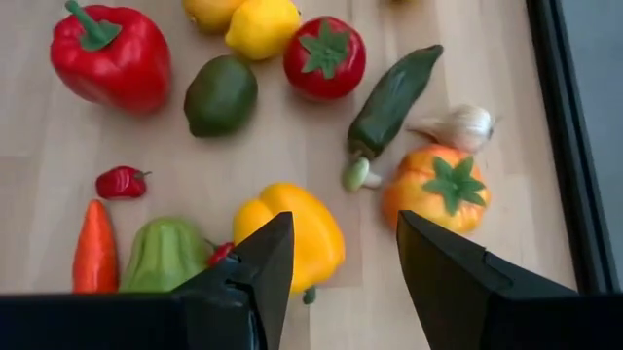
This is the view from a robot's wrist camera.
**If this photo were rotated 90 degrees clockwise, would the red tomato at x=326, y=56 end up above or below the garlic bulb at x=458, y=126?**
Above

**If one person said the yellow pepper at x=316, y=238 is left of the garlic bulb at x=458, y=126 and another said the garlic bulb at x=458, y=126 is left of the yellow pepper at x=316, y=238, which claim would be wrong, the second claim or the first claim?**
The second claim

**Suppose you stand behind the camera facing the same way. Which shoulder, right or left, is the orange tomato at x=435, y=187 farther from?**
Left

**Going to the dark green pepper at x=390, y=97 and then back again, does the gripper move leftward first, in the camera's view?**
No

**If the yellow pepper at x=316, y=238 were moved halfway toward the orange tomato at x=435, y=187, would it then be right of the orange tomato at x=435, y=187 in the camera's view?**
No

